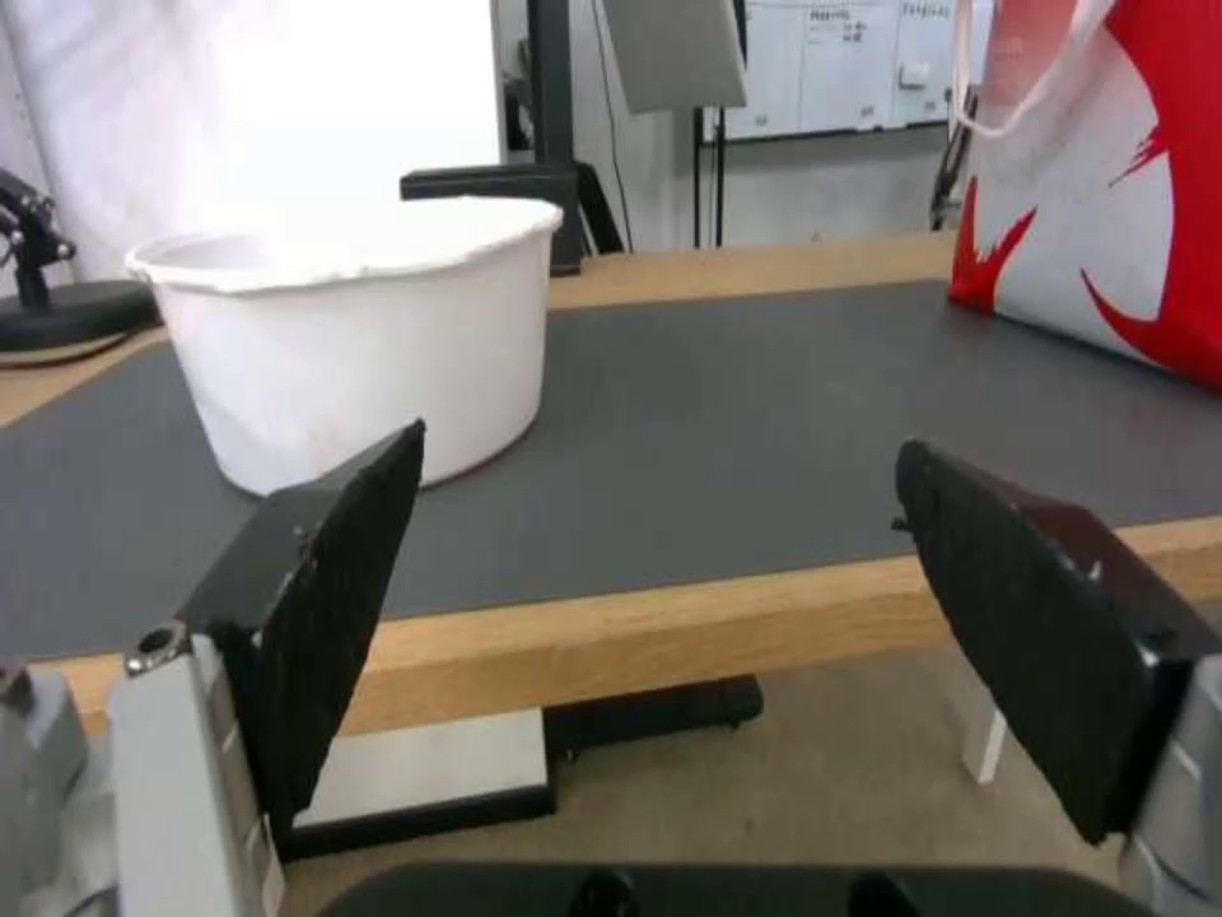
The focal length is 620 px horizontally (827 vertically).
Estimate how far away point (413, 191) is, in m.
0.68
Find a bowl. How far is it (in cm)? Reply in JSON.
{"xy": [355, 330], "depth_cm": 27.4}
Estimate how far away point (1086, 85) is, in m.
0.38
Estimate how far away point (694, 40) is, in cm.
176.7
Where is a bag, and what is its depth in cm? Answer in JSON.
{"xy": [1120, 215], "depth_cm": 37.9}
